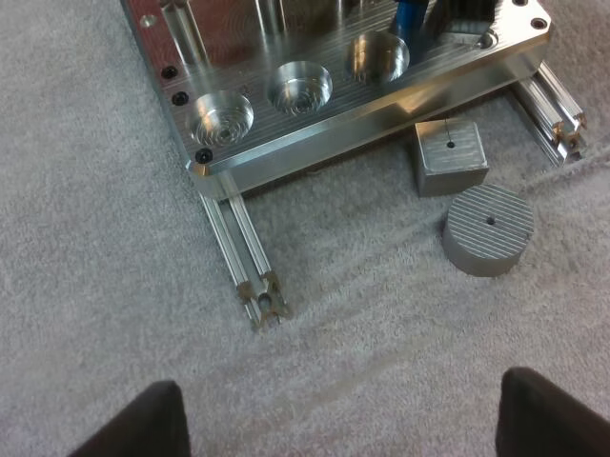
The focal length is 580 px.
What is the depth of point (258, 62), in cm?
36.5
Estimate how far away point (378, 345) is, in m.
0.343
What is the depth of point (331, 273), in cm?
36.4
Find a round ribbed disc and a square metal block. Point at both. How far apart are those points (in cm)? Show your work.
Round ribbed disc: at (490, 221), depth: about 34.2 cm
Square metal block: at (452, 162), depth: about 35.9 cm
Offset across the image: about 4.1 cm
Depth offset = 35.9 - 34.2 = 1.7 cm
Distance = sqrt(offset across the image^2 + depth offset^2) = sqrt(4.1^2 + 1.7^2) = 4.4 cm
